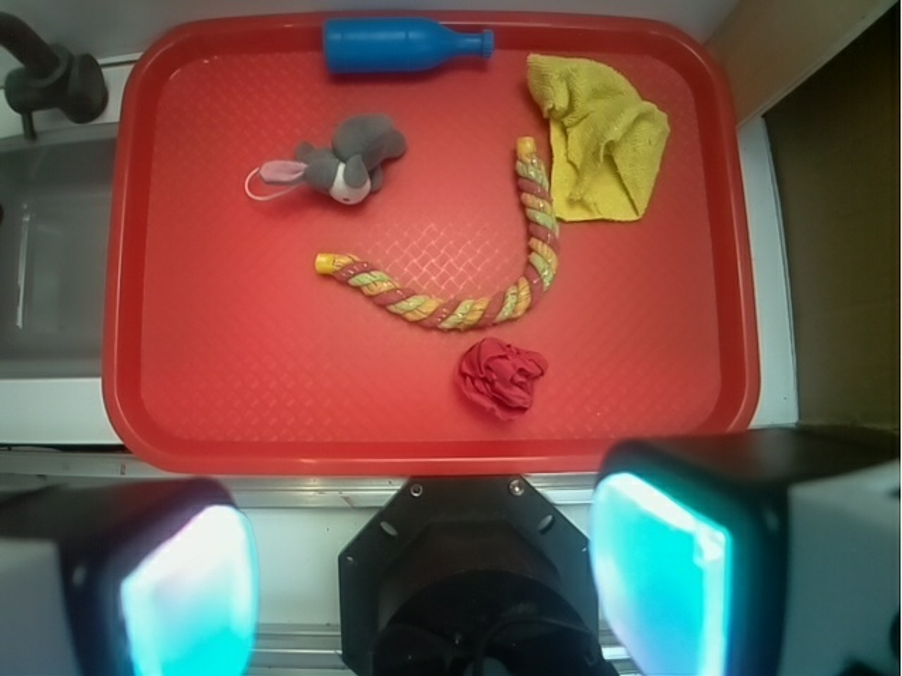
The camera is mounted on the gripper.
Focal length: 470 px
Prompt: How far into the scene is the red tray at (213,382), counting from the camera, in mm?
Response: It's roughly 287 mm from the lens.

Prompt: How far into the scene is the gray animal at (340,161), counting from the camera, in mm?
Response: It's roughly 275 mm from the lens.

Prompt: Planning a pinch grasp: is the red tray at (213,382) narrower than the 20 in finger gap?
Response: yes

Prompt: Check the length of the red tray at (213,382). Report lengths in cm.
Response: 41.0 cm.

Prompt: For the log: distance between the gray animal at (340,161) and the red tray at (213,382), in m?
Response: It comes to 0.156 m.

